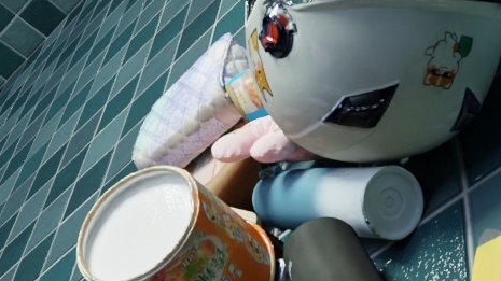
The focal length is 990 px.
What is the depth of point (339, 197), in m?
0.893
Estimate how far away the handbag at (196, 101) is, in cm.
127.7
